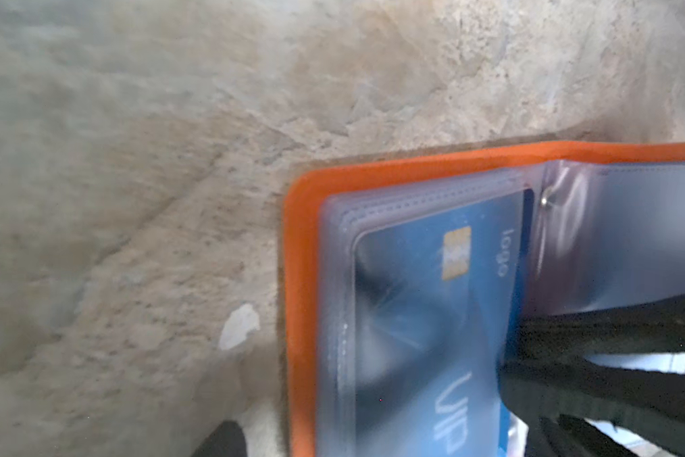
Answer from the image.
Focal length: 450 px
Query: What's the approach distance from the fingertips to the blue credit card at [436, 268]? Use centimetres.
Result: 1.9 centimetres.
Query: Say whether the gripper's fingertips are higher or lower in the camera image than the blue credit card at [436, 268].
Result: Lower.
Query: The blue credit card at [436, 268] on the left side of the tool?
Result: No.
